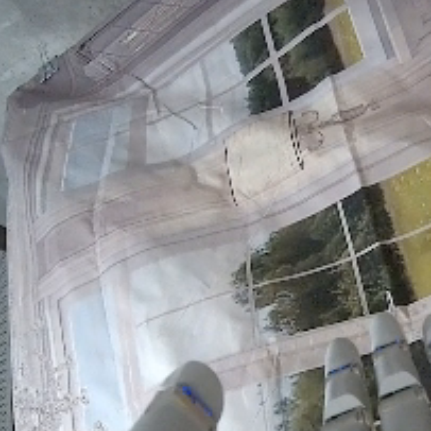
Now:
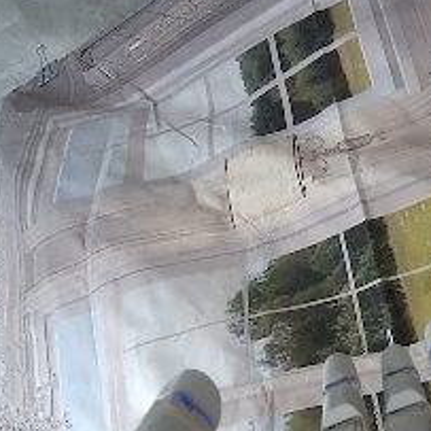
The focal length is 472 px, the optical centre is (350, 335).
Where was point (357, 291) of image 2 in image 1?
[356, 257]
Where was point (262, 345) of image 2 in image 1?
[266, 312]
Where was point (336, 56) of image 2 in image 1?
[328, 30]
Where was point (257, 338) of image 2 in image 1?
[262, 306]
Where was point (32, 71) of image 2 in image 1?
[34, 68]
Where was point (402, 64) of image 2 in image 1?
[392, 33]
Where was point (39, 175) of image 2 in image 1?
[46, 166]
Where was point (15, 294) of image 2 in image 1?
[29, 281]
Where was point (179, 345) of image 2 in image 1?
[187, 316]
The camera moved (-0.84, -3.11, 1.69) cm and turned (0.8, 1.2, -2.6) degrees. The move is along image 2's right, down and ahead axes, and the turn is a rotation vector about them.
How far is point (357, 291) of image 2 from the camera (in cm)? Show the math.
Match in image 1: (356, 257)
Lens distortion: small, but non-square pixels can throw off triangulation
Depth ≈ 53.6 cm
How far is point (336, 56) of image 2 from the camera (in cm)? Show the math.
Match in image 1: (328, 30)
Lens distortion: small, but non-square pixels can throw off triangulation
Depth ≈ 65.2 cm
